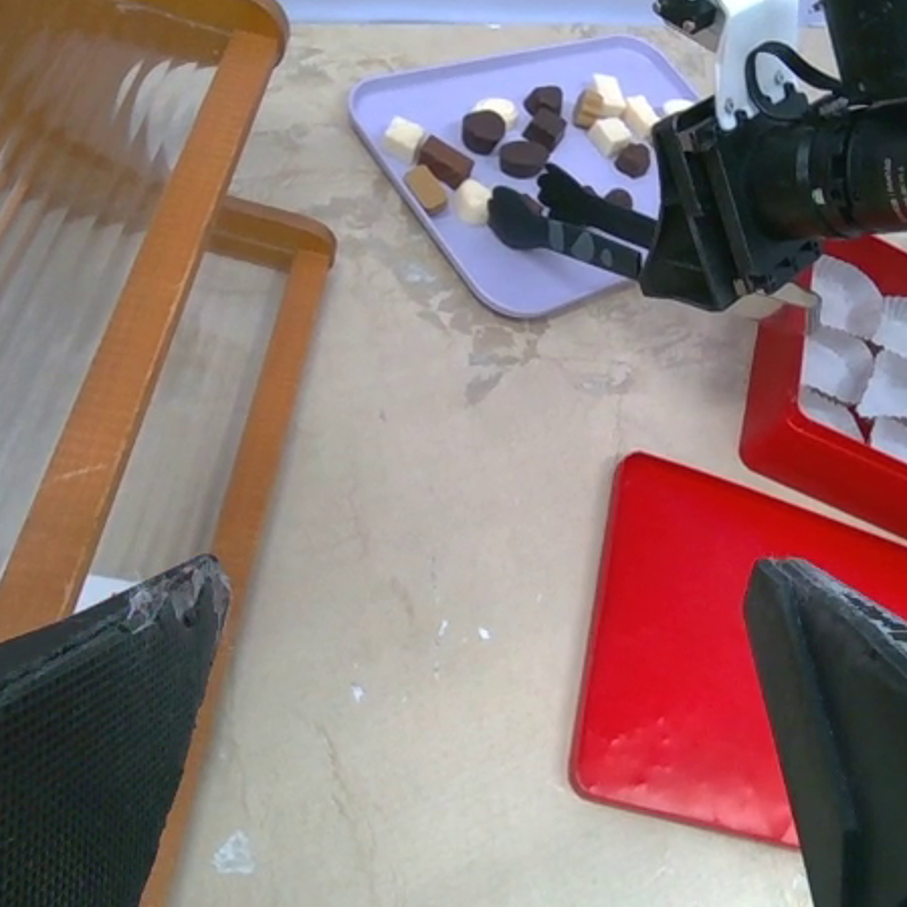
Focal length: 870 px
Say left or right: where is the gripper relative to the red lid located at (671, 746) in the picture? Left.
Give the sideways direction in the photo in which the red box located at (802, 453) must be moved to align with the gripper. Left.
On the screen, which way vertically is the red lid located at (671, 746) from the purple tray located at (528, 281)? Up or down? Down.
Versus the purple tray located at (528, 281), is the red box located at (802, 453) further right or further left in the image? Right.
